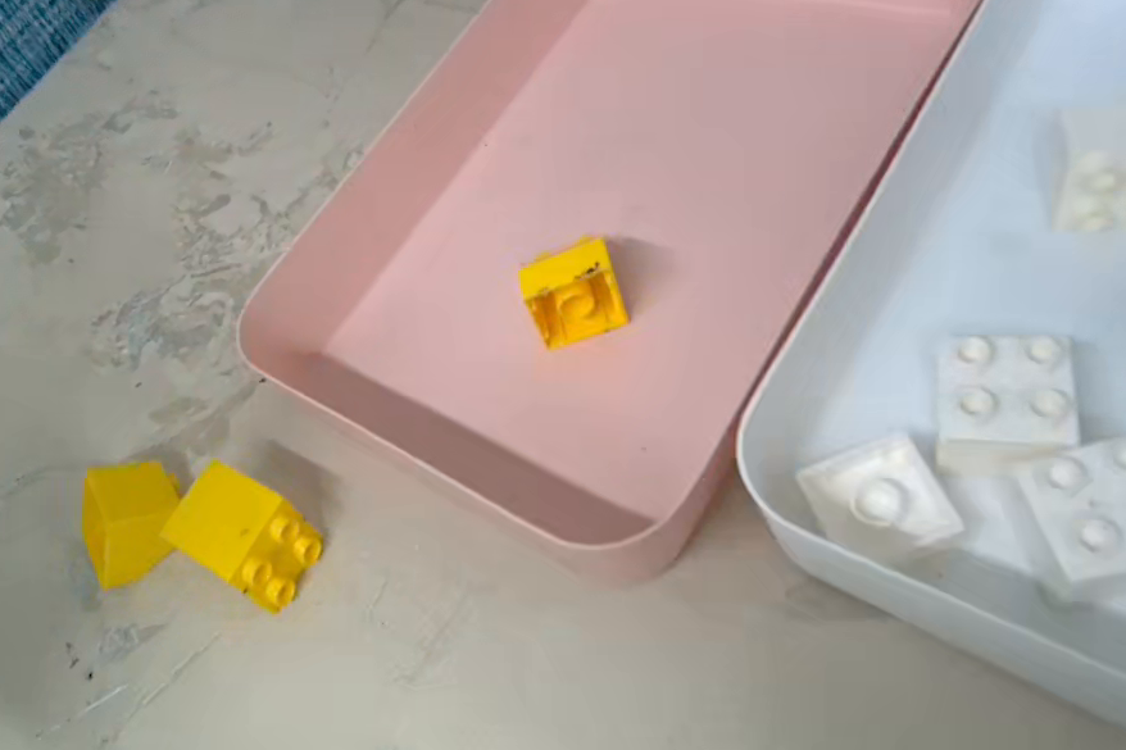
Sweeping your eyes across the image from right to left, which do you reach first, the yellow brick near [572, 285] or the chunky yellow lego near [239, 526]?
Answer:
The yellow brick
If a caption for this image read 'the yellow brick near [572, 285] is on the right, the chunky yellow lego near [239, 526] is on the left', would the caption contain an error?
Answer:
No
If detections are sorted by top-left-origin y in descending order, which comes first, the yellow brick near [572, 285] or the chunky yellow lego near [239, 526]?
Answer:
The chunky yellow lego
